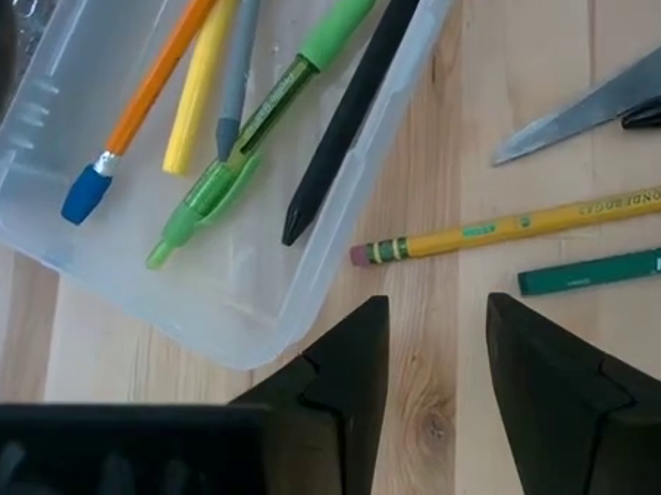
If a detector's box for the orange pencil seen at [150, 84] landed squarely on the yellow pencil seen at [614, 207], is the box displaced to the right or left of where it belongs?
Answer: right
Which direction, left or right, do you sweep the orange pencil seen at [150, 84] to get it farther from the gripper, as the camera sees it?
Answer: left
After turning this image 90 degrees to the right, is the yellow pencil seen at [614, 207] in the bottom or top half?
Answer: bottom
